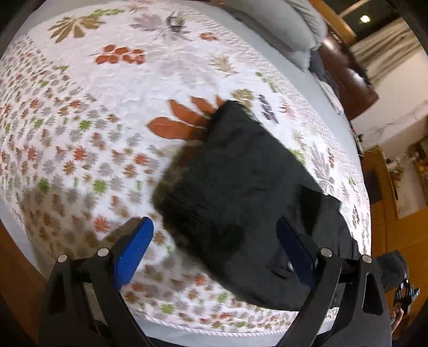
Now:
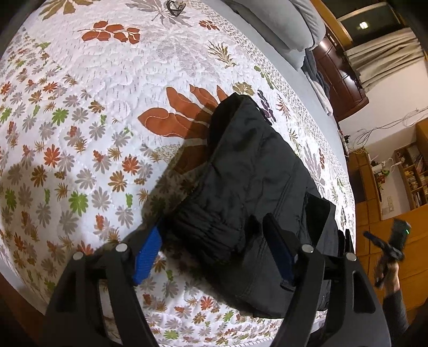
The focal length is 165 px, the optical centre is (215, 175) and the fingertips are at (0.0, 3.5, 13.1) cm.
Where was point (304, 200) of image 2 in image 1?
[296, 192]
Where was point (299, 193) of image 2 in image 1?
[290, 184]
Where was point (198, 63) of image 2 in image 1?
[198, 75]
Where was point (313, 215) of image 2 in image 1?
[306, 205]
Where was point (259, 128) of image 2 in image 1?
[245, 128]
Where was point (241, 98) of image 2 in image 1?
[229, 103]
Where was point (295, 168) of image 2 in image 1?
[285, 162]
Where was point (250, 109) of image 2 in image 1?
[237, 112]
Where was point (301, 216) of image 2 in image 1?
[293, 207]
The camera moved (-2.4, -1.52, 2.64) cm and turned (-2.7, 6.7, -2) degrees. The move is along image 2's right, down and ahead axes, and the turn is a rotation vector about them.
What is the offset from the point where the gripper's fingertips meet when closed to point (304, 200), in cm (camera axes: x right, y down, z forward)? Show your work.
In image 1: (296, 192)
Lens distortion: too large to triangulate
Depth by eye: about 17.0 cm
Right of the camera: about 10.4 cm
Down from the camera: about 3.0 cm
Offset = (right, down, depth) - fingertips = (10.4, 3.0, 17.0) - (0.0, 3.5, 13.1) = (10.4, -0.5, 3.9) cm
Would closing now pinch that exact spot? no
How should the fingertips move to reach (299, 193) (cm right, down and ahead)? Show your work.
In image 1: (290, 184)
Lens distortion: too large to triangulate
Depth by eye: about 16.4 cm
Right of the camera: about 9.3 cm
Down from the camera: about 2.0 cm
Offset = (right, down, depth) - fingertips = (9.3, 2.0, 16.4) - (0.0, 3.5, 13.1) = (9.3, -1.5, 3.3) cm
Would closing now pinch that exact spot? no
